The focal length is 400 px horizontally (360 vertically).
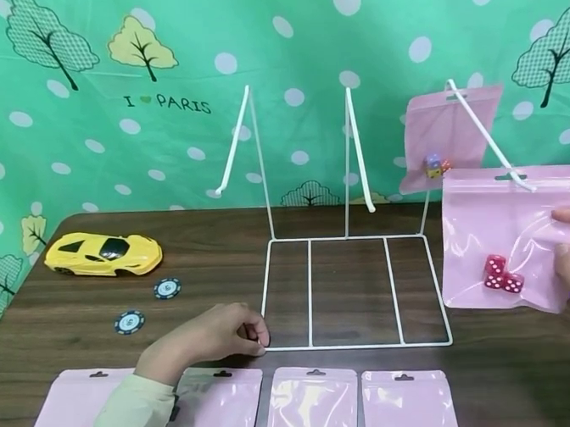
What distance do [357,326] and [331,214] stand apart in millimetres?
247

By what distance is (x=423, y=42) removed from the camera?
423mm

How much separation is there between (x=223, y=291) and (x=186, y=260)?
0.096 m

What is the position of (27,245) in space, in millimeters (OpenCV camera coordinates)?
(-410, 60, 677)

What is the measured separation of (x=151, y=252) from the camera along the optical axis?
64.2 cm

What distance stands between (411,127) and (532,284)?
8.75 inches

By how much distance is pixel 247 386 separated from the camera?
18.81 inches

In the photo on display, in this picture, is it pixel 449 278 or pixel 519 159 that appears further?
pixel 519 159

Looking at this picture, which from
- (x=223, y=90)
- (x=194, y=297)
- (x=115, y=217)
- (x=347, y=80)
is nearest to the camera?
(x=347, y=80)

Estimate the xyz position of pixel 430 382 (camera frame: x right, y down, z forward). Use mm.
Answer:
(177, 229, 449)

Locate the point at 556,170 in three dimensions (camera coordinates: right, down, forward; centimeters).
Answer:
(21.5, -3.8, 29.9)

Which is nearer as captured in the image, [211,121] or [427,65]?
[427,65]

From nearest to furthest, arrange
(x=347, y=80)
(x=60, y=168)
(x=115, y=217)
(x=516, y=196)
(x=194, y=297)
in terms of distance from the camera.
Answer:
1. (x=516, y=196)
2. (x=347, y=80)
3. (x=194, y=297)
4. (x=60, y=168)
5. (x=115, y=217)

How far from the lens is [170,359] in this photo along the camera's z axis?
0.402 m

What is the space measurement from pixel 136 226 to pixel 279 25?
0.447 meters

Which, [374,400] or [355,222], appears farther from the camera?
[355,222]

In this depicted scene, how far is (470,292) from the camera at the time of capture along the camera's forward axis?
1.124ft

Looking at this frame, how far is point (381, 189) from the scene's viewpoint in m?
0.664

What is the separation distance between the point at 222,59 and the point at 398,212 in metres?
0.393

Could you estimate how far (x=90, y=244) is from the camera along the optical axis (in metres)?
0.641

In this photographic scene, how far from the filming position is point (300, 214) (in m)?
0.699

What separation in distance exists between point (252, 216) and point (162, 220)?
160 mm

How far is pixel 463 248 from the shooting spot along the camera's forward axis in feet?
1.120
